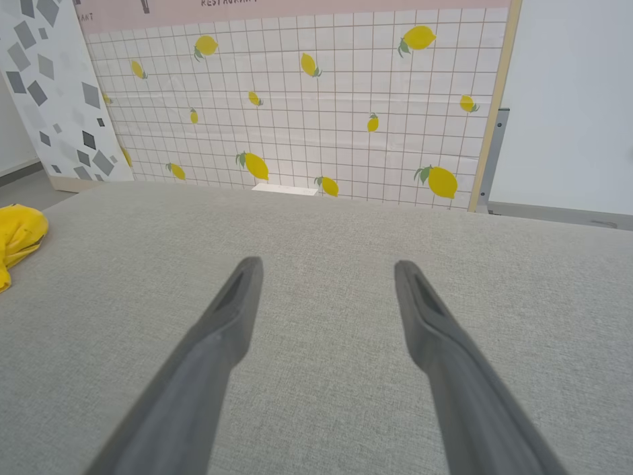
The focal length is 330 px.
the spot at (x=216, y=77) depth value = 0.966 metres
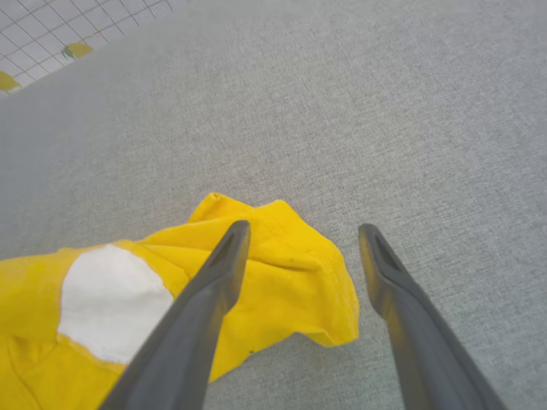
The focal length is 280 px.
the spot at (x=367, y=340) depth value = 0.131 metres
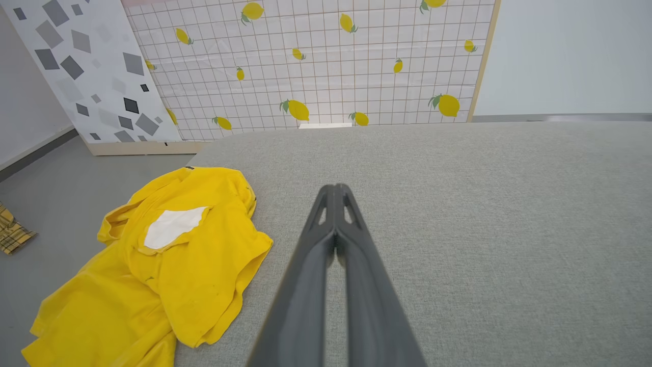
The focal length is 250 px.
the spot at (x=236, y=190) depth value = 0.296 metres
